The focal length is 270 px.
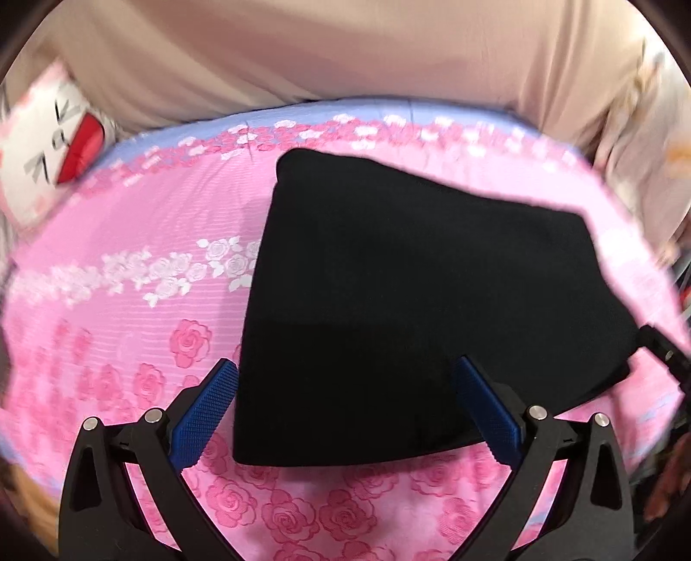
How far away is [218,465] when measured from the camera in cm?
11.8

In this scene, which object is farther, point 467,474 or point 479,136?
point 479,136

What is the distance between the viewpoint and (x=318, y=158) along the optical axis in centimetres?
20.5

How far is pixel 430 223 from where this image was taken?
17.6 centimetres

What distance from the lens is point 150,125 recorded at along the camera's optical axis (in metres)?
0.409

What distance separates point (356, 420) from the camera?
110 mm

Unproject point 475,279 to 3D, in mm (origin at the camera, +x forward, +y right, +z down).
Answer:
(152, 82, -1)

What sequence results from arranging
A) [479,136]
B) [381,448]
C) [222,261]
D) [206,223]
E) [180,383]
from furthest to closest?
[479,136] → [206,223] → [222,261] → [180,383] → [381,448]

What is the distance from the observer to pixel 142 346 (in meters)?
0.160

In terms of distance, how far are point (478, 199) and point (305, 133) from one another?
0.949ft

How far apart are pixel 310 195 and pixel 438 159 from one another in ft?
0.777

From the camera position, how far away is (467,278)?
0.500 feet

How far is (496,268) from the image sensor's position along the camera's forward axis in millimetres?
158

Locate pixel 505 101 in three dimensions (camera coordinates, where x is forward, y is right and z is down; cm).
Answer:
(40.2, 35.3, -39.3)

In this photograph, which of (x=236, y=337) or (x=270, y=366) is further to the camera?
(x=236, y=337)

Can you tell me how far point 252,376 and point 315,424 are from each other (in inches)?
1.48

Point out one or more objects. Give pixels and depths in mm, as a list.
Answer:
- pants (410, 302): 142 mm

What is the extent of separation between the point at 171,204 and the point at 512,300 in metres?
0.353
